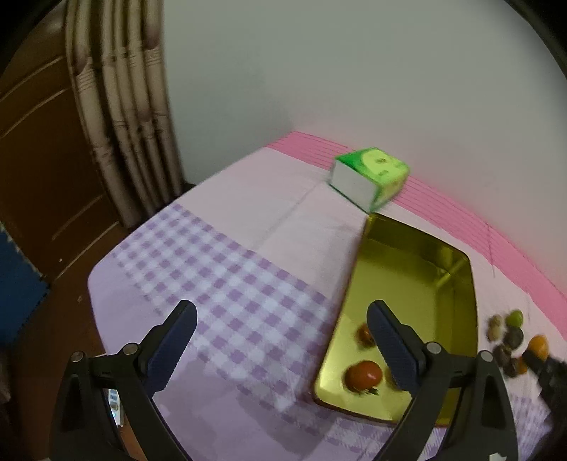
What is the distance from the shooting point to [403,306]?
9.05 inches

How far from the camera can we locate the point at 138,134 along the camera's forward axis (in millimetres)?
713

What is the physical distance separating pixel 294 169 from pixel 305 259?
0.21m

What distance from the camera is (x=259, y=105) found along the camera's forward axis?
55.4cm

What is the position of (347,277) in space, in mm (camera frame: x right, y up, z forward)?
(79, -46, 254)

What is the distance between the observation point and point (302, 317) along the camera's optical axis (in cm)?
21.9

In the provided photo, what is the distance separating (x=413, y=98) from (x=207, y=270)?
50.1cm

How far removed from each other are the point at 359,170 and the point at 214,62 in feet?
2.02

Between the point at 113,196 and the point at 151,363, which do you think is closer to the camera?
the point at 151,363

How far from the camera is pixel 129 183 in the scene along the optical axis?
0.81 m

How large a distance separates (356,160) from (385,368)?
304 millimetres

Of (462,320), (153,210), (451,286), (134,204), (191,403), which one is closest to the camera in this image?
(191,403)

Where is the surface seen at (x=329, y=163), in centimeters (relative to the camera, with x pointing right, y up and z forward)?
(9.9, 16.1, 43.5)

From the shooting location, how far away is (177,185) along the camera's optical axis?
1047 mm

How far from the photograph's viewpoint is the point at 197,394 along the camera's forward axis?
15.7 centimetres

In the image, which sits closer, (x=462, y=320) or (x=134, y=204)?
(x=462, y=320)

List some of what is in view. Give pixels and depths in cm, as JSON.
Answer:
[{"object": "green tissue box", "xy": [369, 173], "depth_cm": 30.8}, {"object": "tray", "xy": [408, 255], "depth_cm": 28.1}, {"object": "curtain", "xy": [121, 106], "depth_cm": 57.0}, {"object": "red fruit", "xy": [364, 376], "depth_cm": 15.7}]

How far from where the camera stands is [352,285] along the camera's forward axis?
0.812 feet
